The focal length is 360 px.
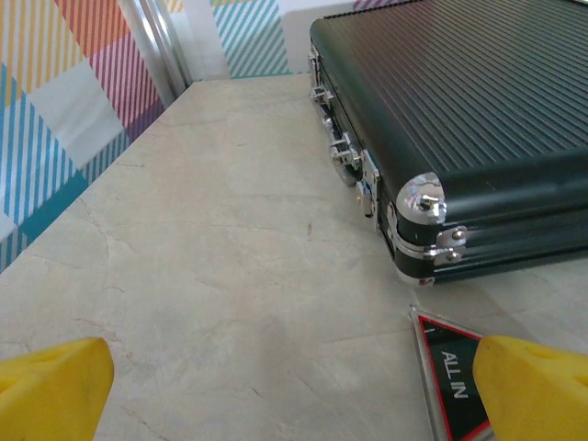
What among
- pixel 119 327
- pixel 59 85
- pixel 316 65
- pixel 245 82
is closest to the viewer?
pixel 119 327

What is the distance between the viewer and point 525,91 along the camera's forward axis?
7.25 inches

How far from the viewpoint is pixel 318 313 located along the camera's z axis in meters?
0.19

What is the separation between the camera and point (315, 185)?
27.3 cm

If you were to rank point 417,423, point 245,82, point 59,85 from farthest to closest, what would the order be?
point 245,82
point 59,85
point 417,423

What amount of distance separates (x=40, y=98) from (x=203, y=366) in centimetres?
32.2

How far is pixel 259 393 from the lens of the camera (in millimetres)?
167

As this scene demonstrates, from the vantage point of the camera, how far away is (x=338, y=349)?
6.90 inches

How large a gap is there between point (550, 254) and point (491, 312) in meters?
0.04

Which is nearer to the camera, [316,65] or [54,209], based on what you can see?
[316,65]

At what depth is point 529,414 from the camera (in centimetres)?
7.4

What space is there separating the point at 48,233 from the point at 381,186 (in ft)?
0.89

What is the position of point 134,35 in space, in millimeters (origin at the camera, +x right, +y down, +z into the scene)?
(-198, -239, 458)

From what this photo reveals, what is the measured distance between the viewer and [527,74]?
19.7 centimetres

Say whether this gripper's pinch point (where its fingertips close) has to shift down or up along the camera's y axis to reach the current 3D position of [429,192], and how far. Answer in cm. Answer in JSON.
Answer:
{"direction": "up", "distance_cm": 4.7}

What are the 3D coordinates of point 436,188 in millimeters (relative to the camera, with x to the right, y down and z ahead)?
(58, -13, 142)

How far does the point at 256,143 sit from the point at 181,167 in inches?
2.85

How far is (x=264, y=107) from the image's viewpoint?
0.39 m

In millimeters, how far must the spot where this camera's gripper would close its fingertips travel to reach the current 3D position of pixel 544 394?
54

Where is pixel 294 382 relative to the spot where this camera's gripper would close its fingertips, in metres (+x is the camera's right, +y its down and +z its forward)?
(0.002, 0.040, 0.075)

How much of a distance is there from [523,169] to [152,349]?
196mm

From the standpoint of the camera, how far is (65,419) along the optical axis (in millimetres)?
77

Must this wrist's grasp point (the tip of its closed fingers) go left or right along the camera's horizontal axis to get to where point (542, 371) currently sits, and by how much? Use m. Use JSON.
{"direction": "right", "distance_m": 0.049}

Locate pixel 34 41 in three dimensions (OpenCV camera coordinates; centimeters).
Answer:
(-24.1, -17.1, 33.8)

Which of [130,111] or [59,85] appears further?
[130,111]

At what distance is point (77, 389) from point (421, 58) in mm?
255
